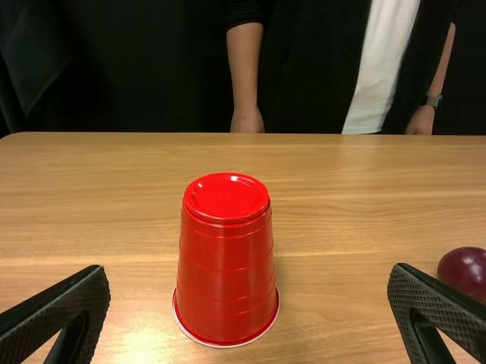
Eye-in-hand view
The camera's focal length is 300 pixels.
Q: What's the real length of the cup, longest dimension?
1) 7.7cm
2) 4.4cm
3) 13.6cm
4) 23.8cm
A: 3
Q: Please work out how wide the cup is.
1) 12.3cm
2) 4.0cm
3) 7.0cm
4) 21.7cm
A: 3
